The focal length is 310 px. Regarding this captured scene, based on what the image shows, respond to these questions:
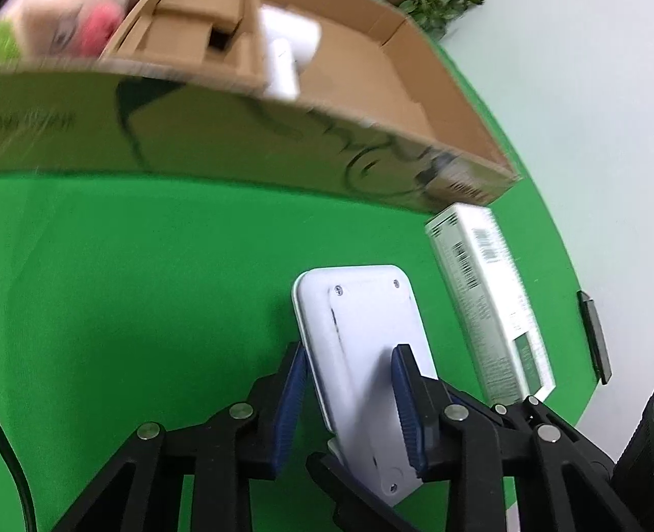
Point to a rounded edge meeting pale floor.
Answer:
(538, 201)

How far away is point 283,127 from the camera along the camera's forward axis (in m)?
0.134

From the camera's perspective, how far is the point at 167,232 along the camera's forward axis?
138 millimetres

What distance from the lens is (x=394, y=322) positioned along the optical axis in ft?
0.439

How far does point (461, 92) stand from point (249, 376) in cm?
34.7

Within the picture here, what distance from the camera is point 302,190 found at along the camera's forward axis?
19.0cm

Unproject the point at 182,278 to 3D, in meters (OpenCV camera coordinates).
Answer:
(-0.067, 0.006, 0.134)

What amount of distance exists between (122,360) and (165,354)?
20 mm

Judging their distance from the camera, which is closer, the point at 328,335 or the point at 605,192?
the point at 328,335

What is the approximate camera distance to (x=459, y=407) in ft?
0.245

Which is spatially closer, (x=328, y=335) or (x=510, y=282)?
(x=328, y=335)

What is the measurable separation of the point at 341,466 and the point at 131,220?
0.471 feet

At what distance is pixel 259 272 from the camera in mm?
155

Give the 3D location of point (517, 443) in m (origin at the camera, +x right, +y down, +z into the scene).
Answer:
(0.050, 0.047, 0.061)

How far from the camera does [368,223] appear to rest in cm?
21.1

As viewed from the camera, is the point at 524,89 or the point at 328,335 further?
the point at 524,89

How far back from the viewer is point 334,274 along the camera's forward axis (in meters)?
0.128

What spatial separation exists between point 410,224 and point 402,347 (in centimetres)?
14.2
